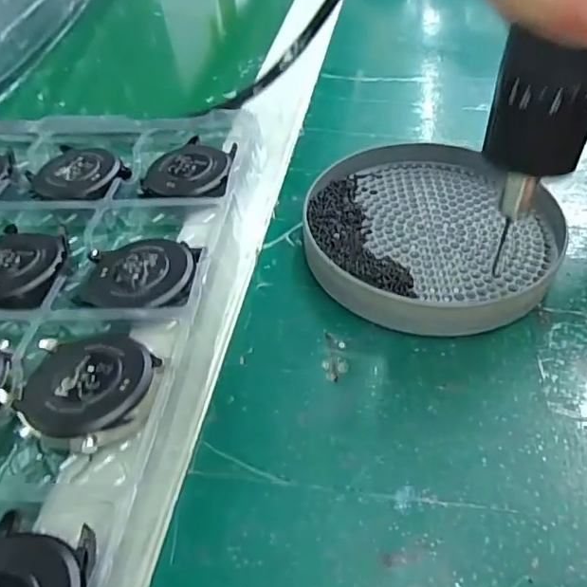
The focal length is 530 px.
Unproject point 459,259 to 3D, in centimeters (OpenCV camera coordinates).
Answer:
(7.3, -1.5, 22.7)

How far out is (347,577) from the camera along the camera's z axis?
0.146 m

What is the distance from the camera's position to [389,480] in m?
0.167

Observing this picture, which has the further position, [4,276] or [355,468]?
[4,276]

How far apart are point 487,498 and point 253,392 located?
8.9cm

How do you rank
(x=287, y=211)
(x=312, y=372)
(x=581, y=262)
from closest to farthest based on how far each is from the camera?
1. (x=312, y=372)
2. (x=581, y=262)
3. (x=287, y=211)

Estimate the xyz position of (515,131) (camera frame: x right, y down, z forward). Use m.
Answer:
(0.073, -0.053, 0.172)

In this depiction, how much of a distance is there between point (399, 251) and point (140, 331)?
114 mm

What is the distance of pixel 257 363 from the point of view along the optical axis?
0.204 m

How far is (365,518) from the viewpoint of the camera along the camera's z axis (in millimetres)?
158

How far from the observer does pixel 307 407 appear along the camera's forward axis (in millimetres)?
189

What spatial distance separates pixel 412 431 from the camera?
18.0 cm

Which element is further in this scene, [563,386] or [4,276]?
[4,276]

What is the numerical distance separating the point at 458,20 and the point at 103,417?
1.769ft

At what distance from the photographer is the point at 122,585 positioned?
14.6 cm

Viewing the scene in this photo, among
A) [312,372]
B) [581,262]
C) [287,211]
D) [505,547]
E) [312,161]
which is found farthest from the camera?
[312,161]

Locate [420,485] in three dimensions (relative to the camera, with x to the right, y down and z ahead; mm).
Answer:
(42, 63, 165)

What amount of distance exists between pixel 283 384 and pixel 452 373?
0.213 ft

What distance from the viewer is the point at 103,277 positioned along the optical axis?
0.227m

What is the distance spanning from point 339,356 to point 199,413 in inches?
2.24

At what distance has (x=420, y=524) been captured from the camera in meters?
0.155

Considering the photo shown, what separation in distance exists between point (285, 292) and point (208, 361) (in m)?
0.048

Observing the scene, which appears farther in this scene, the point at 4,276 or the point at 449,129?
the point at 449,129
